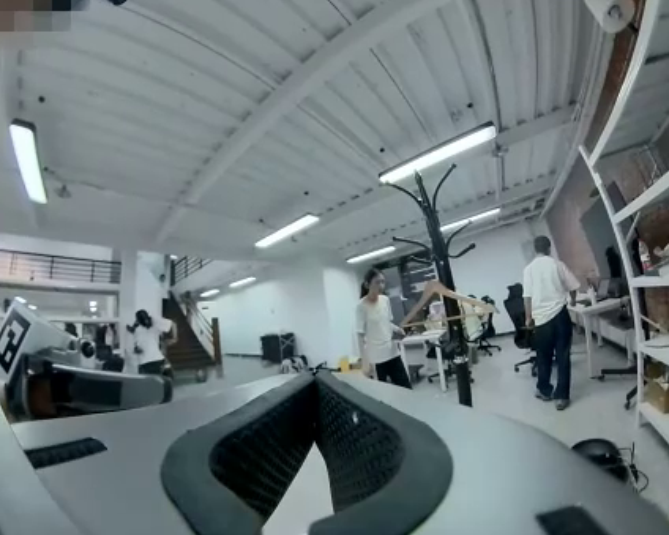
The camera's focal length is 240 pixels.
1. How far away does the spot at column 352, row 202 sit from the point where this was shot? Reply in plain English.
Depth: 353 centimetres.
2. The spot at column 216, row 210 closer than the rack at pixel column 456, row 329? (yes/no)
No.
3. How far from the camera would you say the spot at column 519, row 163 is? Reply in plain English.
Its depth is about 303 centimetres.
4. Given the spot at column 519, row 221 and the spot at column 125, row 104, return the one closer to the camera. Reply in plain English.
That's the spot at column 125, row 104.
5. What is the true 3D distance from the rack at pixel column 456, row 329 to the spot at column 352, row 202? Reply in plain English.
approx 297 centimetres
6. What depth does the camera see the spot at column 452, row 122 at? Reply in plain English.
213 centimetres from the camera.
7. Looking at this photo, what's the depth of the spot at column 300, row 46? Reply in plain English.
Somewhere near 122 centimetres.
